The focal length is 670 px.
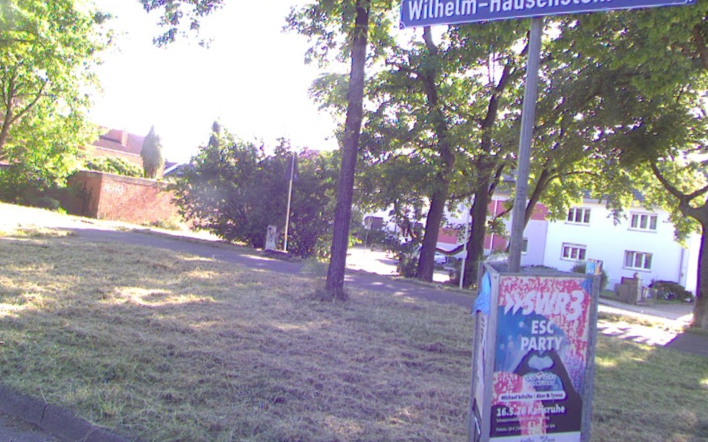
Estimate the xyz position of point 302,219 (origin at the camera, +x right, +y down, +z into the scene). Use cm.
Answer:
(-179, -6, 2246)

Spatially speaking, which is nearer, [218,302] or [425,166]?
[218,302]

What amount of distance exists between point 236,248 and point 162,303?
12.3 m

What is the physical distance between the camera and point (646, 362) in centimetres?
940

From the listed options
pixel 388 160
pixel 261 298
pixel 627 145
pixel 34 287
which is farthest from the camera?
pixel 388 160

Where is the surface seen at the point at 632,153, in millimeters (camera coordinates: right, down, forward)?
(6890, -1643, 17491)

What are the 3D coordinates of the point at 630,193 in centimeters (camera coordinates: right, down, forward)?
(890, -87, 2277)

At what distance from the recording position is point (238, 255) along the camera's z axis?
18121 mm

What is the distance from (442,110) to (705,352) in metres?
12.9

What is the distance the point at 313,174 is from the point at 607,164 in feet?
33.6

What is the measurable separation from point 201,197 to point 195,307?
14.0 metres

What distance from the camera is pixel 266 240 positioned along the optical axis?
22.4 meters

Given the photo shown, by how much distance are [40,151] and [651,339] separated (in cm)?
2791

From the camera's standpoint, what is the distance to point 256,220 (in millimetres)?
21261

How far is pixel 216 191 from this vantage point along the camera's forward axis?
77.9 ft

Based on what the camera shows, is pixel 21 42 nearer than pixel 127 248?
No

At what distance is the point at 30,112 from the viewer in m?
26.7

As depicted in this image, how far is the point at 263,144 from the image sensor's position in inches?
929

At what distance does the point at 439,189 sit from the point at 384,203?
4383mm

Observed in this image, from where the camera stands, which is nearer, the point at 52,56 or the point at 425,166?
the point at 52,56

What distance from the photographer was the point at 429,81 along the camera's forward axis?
23.9 meters

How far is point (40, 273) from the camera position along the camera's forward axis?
8.95 metres

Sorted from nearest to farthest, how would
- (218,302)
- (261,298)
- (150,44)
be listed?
(218,302)
(261,298)
(150,44)
